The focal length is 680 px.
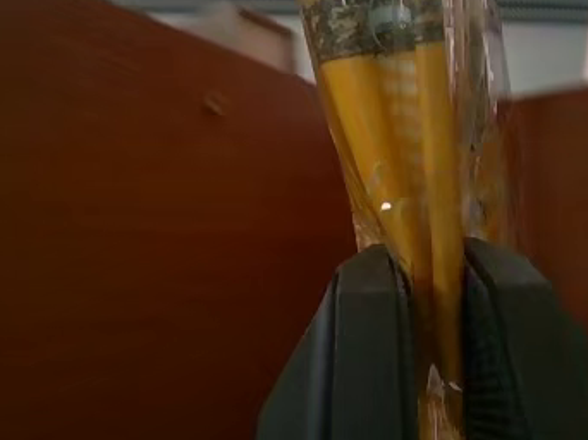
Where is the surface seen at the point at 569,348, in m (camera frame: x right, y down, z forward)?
(0.029, 0.014, 0.069)

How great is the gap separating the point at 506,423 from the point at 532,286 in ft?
0.064

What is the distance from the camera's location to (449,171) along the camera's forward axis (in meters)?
0.088

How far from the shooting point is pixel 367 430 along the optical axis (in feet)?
0.207

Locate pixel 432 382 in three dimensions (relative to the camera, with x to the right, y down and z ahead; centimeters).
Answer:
(1.9, 2.2, 9.0)

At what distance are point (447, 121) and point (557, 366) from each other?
0.037 m

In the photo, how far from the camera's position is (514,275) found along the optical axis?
0.082m

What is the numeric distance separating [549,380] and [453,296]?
0.073ft

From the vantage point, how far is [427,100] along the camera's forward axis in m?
0.089

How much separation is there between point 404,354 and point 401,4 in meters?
0.049

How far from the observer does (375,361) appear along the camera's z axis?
0.069 meters

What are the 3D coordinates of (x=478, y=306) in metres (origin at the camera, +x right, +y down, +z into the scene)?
(0.022, 0.011, 0.081)

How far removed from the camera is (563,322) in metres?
0.073

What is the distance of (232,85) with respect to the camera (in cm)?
22.5

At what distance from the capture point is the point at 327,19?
0.097m

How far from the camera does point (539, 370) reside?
0.067 meters
